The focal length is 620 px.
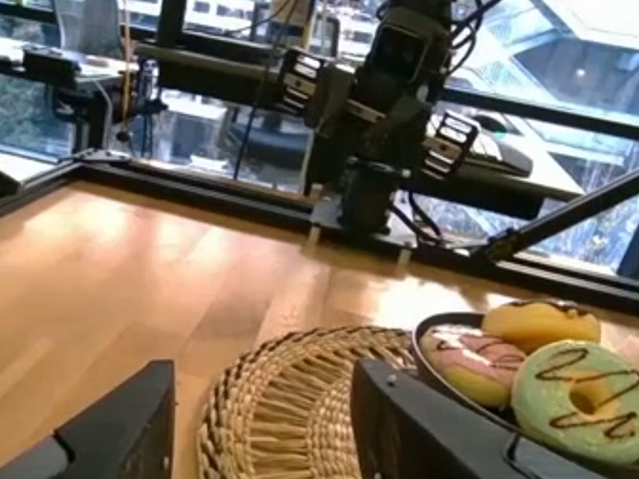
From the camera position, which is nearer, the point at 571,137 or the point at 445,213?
the point at 445,213

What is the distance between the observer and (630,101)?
3.43 meters

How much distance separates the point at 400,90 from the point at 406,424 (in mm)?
513

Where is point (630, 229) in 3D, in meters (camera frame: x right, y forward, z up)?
(1.573, 3.488, 0.044)

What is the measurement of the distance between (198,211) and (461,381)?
41.9 cm

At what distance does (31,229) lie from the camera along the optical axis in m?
0.58

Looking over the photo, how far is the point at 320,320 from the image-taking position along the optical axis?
0.55 metres

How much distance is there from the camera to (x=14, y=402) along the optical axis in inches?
13.18

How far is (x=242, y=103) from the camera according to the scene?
1.14 metres

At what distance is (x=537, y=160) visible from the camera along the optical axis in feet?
4.05

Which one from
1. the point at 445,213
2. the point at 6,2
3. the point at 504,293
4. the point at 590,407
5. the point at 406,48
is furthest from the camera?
the point at 6,2

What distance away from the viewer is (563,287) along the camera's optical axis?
76.4cm

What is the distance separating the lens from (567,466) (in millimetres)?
71

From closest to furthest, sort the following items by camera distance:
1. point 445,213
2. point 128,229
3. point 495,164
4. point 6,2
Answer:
1. point 128,229
2. point 445,213
3. point 495,164
4. point 6,2

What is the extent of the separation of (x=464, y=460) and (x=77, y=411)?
32.5 cm

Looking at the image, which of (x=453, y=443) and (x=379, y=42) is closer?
(x=453, y=443)

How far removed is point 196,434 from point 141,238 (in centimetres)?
31.7

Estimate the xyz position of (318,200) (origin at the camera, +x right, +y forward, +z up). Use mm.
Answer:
(-5, 819, 50)

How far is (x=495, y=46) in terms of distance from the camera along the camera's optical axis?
3.32 m

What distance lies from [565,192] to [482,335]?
0.61m

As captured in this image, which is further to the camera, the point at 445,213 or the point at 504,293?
the point at 445,213

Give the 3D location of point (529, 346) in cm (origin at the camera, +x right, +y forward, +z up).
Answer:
(15.2, 48.2, -8.0)

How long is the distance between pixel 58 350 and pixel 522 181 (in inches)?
31.50
